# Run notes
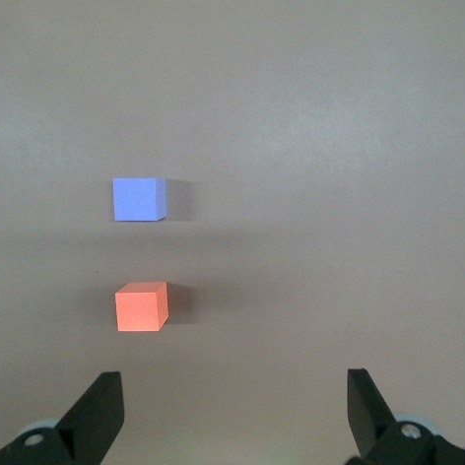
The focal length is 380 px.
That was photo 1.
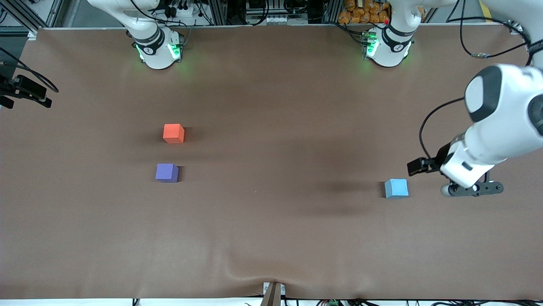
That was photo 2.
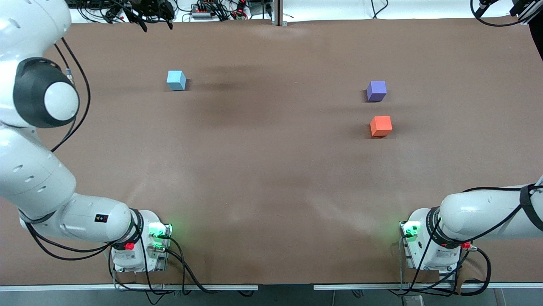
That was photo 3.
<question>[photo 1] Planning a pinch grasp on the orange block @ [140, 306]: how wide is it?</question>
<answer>roughly 3.2 in</answer>
